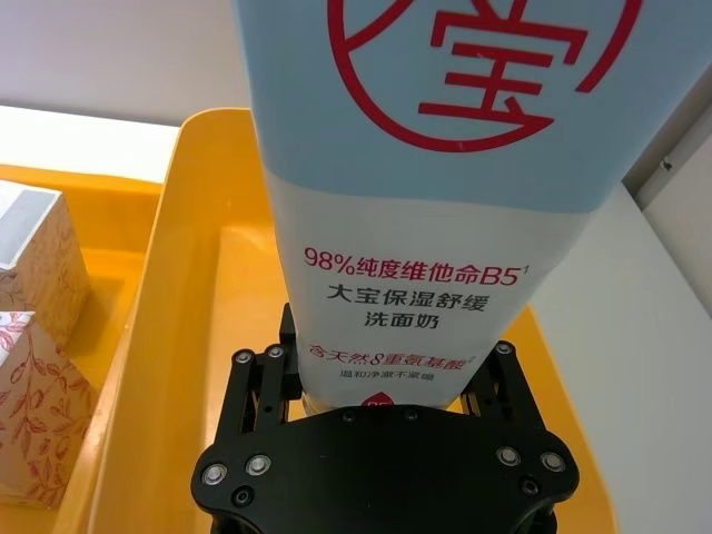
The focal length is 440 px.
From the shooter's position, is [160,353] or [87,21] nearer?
[160,353]

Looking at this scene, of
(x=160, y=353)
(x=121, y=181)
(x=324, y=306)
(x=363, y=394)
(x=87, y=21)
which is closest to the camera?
(x=324, y=306)

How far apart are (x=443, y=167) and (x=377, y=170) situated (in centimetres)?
1.1

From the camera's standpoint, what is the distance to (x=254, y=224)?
0.369 metres

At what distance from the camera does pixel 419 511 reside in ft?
0.310

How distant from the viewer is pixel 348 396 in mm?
125

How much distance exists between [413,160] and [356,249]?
0.073 ft

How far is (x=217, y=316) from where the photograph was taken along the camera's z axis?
319mm

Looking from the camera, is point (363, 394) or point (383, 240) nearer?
point (383, 240)

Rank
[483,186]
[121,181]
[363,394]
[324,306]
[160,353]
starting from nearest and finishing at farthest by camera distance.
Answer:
1. [483,186]
2. [324,306]
3. [363,394]
4. [160,353]
5. [121,181]

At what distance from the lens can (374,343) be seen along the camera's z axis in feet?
0.351

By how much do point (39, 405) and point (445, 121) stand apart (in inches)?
9.04

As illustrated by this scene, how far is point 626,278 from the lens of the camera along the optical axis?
415mm

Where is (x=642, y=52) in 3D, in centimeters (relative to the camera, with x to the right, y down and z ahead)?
(3.7, -2.8, 5.7)

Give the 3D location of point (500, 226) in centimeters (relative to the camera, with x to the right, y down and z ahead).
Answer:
(2.6, -0.7, 8.0)

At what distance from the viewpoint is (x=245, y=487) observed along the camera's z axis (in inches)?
3.98

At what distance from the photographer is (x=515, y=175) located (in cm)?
7.2

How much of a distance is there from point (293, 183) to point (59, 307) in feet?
0.845

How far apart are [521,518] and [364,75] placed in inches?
3.67

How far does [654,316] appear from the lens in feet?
1.283

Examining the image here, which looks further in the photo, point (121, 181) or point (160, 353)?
point (121, 181)

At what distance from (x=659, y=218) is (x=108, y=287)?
0.547 metres

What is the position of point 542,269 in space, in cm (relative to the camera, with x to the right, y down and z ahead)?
(3.6, 0.1, 8.6)
